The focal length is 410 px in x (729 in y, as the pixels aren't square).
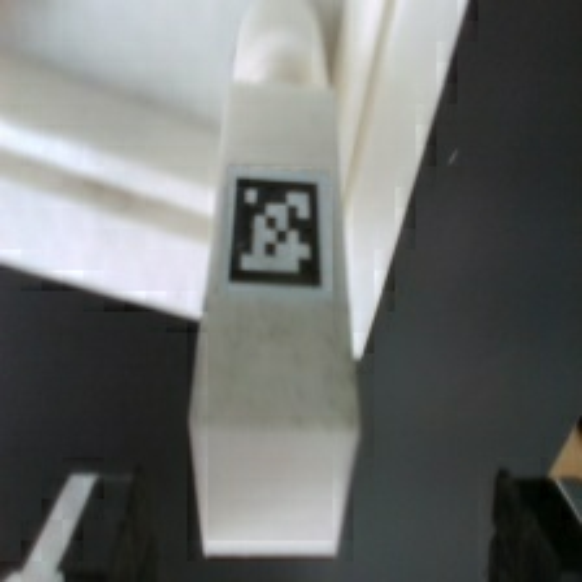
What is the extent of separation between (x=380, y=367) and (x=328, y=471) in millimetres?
155

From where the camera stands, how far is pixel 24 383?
0.218 m

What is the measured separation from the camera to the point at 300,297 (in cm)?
8.2

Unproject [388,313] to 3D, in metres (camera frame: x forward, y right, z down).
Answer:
(0.213, 0.048, 0.008)

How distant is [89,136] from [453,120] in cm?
13.9

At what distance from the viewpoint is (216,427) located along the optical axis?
0.071 meters

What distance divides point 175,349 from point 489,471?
0.206 m

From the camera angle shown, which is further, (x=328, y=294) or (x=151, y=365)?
(x=151, y=365)

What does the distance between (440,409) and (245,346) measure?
0.196 metres

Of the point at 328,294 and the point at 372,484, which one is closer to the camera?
the point at 328,294

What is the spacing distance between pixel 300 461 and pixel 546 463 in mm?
261

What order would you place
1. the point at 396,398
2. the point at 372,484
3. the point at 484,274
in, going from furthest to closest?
the point at 372,484 → the point at 396,398 → the point at 484,274

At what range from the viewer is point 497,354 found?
0.229 metres

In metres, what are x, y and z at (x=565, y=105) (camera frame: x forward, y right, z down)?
(0.171, 0.112, -0.042)

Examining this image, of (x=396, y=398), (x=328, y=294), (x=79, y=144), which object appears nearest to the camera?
(x=328, y=294)

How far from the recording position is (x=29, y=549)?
0.281 metres

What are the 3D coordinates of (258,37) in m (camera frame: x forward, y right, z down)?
(0.132, -0.012, -0.045)

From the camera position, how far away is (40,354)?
0.211 metres

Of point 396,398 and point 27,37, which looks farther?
point 396,398

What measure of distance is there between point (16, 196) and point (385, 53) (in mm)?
126

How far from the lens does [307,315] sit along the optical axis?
0.264ft

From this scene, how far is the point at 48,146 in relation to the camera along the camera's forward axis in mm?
137

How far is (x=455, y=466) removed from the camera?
0.881ft
